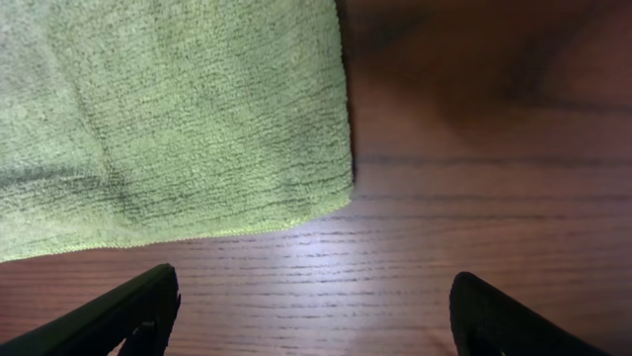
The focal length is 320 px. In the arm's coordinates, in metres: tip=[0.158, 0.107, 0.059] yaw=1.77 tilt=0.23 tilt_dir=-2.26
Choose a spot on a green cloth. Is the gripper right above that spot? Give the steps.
Green cloth: at (174, 125)
Where the gripper would land: (333, 211)
Gap right in the picture: about -0.082 m
Gap up in the picture: about 0.041 m
Picture right, in the arm's axes = (cos(yaw), sin(yaw)) = (cos(1.77), sin(1.77)) = (-0.198, 0.980)
Picture up, in the arm's axes = (-sin(yaw), cos(yaw)) = (-0.980, -0.198)
Move = gap right * picture right + gap up * picture up = -0.082 * (-0.198, 0.980) + 0.041 * (-0.980, -0.198) = (-0.024, -0.088) m
Target = tip + move = (0.158, 0.107) + (-0.024, -0.088) = (0.134, 0.019) m
Length of the move = sqrt((-0.024)^2 + (-0.088)^2) = 0.091 m
Lined up (within 0.02 m)? 0.091 >= 0.02, so no
